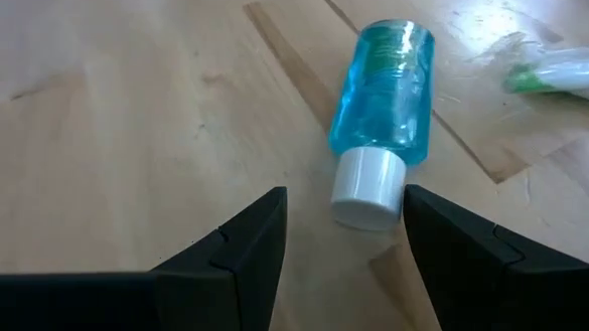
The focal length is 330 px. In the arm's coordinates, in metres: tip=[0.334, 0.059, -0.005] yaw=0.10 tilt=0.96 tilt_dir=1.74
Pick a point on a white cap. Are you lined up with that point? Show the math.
White cap: pixel (369, 188)
Where the gripper would land if lowered vertically: (352, 204)
Error right in the image ≈ 0.005 m
Error up in the image ≈ 0.000 m
Image right, in the arm's axes = (cos(yaw), sin(yaw)) = (cos(0.10), sin(0.10)) = (0.995, 0.100)
Image up, in the arm's axes = (-sin(yaw), cos(yaw)) = (-0.100, 0.995)
Move = error right * image right + error up * image up = 0.005 * (0.995, 0.100) + 0.000 * (-0.100, 0.995) = (0.005, 0.001) m
Goal = tip + move = (0.334, 0.059) + (0.005, 0.001) = (0.339, 0.060) m
Length of the move = sqrt(0.005^2 + 0.001^2) = 0.005 m
Lined up (within 0.02 m)? 0.005 < 0.02, so yes
